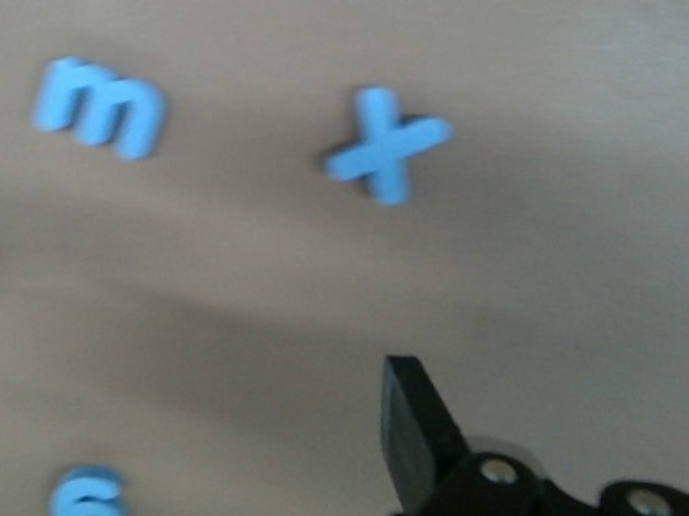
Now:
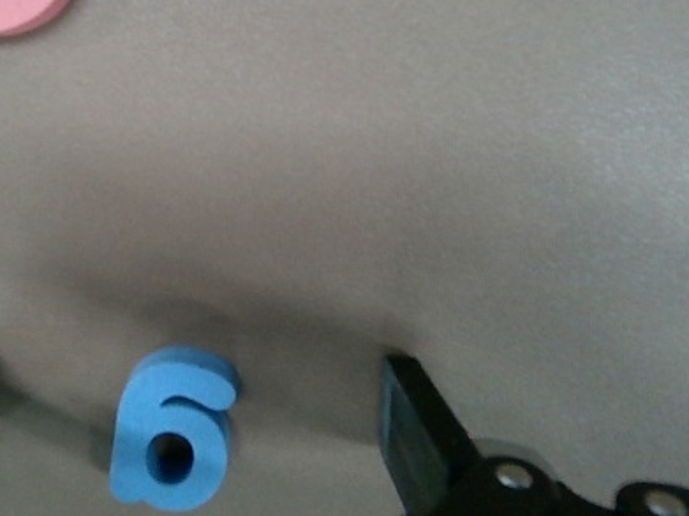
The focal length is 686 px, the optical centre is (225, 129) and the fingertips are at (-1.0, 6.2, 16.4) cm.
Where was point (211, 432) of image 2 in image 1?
[110, 513]
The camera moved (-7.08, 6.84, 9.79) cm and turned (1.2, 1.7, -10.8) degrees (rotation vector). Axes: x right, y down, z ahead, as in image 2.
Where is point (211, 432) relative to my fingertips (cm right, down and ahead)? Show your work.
Same point in image 1: (110, 513)
Lens distortion: small
With the camera's turn undone = (110, 513) rotated by (-1.2, -1.7, 10.8) degrees = (15, 504)
Disparity in x = 15 − 211 = -196 px
Pixels from centre = 15 − 225 = -210 px
Depth = (focal length × move right − pixels from centre × move ahead) / disparity = (686 × (-7.08) − (-210) × 9.79) / (-196) = (-4856.88 − (-2055.9)) / (-196) = -2800.98 / (-196) = 14.3 cm
Right of the camera = (x − centre x) × depth / focal length = (211 − 225) × 14.3 / 686 = -0.3 cm
Down from the camera = (y − centre y) × depth / focal length = (432 − 129) × 14.3 / 686 = 6.3 cm
Offset = (right, down, depth) − fingertips = (-0.3, 6.3, 14.3) − (-1.0, 6.2, 16.4) = (0.7, 0.1, -2.1) cm
Between the fingers? yes
